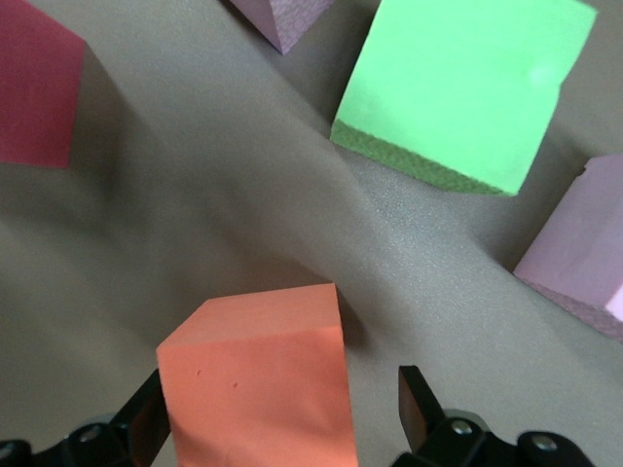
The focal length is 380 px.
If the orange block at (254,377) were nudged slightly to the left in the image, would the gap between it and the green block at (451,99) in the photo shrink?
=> no
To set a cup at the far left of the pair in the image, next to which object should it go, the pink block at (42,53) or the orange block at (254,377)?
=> the pink block
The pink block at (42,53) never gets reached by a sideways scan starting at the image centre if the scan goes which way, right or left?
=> right
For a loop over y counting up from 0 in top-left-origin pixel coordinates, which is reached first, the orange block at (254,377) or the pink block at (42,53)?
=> the pink block
